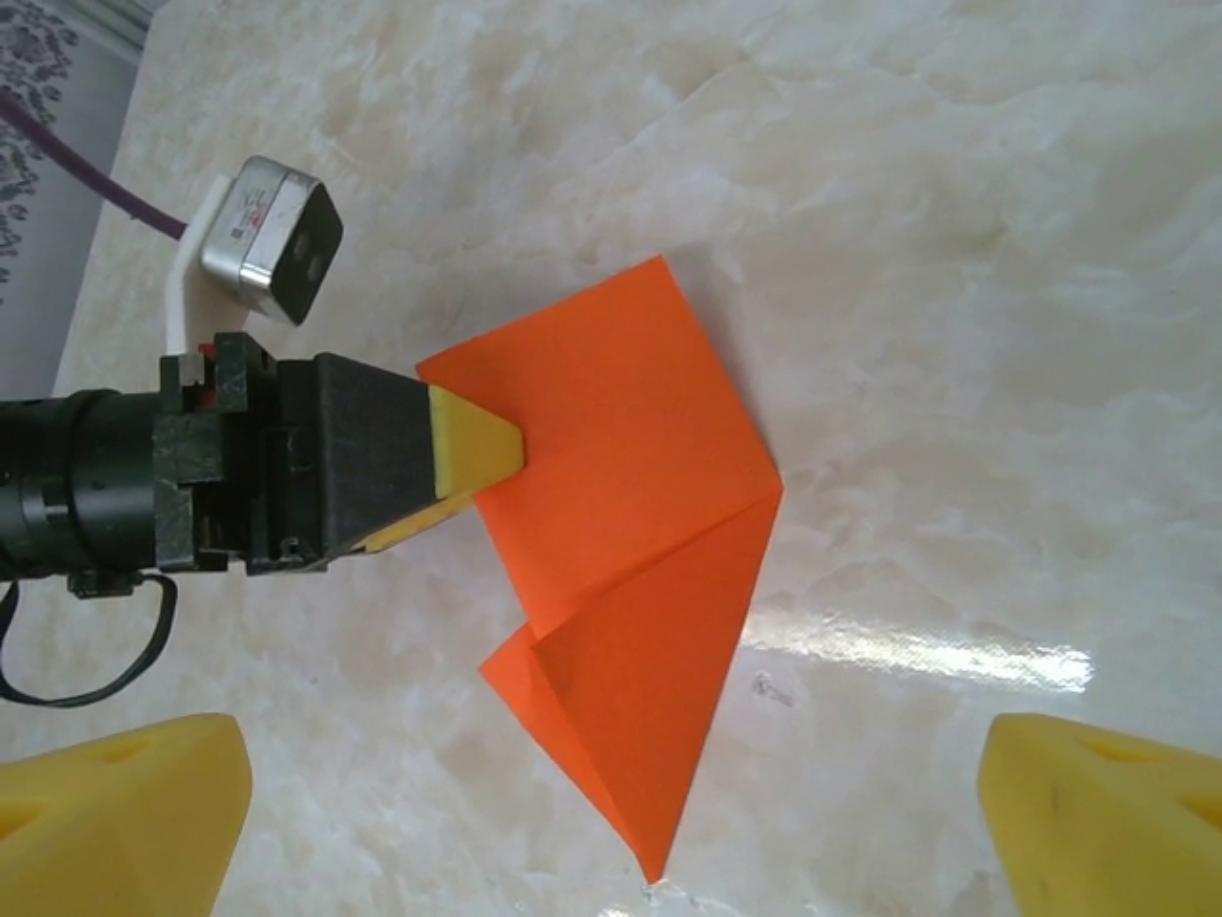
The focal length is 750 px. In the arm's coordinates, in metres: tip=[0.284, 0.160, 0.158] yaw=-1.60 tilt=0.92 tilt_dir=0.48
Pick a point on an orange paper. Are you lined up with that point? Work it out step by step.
Orange paper: pixel (631, 530)
Where the gripper would land if lowered vertically: (896, 725)
Offset right in the image ≈ -0.072 m
Offset up in the image ≈ 0.062 m
Image right, in the arm's axes = (cos(yaw), sin(yaw)) = (cos(-1.60), sin(-1.60)) = (-0.029, -1.000)
Image up, in the arm's axes = (-sin(yaw), cos(yaw)) = (1.000, -0.029)
Move = offset right × image right + offset up × image up = -0.072 × (-0.029, -1.000) + 0.062 × (1.000, -0.029) = (0.064, 0.070) m
Target = tip + move = (0.284, 0.160) + (0.064, 0.070) = (0.348, 0.230) m
Length of the move = √(0.064² + 0.070²) = 0.095 m
Lined up (within 0.02 m)? 0.095 ≥ 0.02, so no
